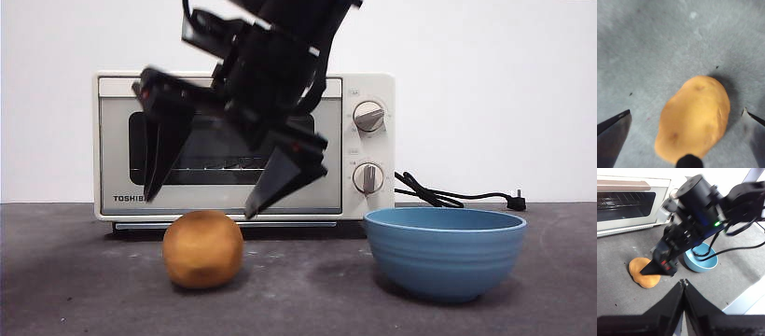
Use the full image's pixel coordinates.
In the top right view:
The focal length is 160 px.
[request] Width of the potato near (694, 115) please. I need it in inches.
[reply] 2.4
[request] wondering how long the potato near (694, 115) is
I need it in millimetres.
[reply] 92
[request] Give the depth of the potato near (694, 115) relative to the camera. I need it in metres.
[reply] 0.140
